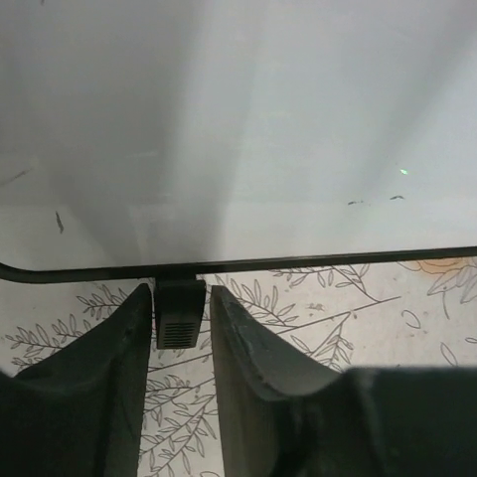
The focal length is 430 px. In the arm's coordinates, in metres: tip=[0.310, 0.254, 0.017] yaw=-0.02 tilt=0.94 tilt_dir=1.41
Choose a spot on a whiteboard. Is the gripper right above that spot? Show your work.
Whiteboard: pixel (179, 131)
Going straight down, the gripper lands at: (182, 296)
Offset right in the image ≈ -0.012 m
Offset up in the image ≈ 0.038 m
Image right, in the arm's axes = (cos(yaw), sin(yaw)) = (cos(-0.02), sin(-0.02)) = (1.000, -0.020)
Image up, in the arm's axes = (-sin(yaw), cos(yaw)) = (0.020, 1.000)
Move = offset right · image right + offset up · image up = -0.012 · (1.000, -0.020) + 0.038 · (0.020, 1.000) = (-0.011, 0.038) m
New position = tip + move = (0.310, 0.254) + (-0.011, 0.038) = (0.299, 0.292) m
Length of the move = √((-0.011)² + 0.038²) = 0.040 m
Lined up (within 0.02 m)? 0.040 ≥ 0.02, so no
